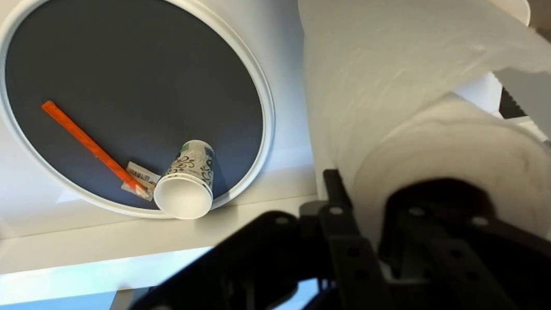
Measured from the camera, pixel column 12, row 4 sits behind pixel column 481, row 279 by 470 mm.
